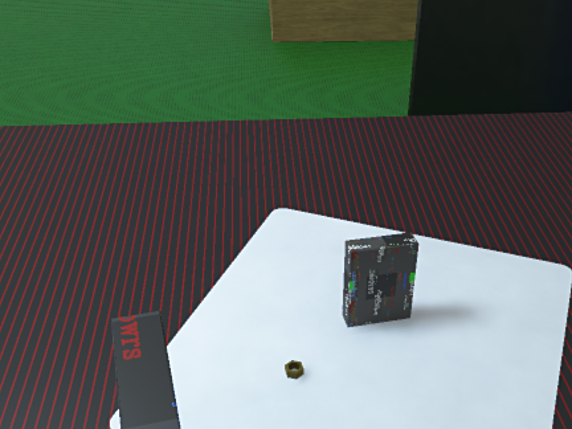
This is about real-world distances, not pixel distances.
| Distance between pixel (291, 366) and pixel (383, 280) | 10 centimetres |
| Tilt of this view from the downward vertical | 58° |
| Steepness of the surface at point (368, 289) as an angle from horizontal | 90° |
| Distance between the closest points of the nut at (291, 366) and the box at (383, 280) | 6 centimetres |
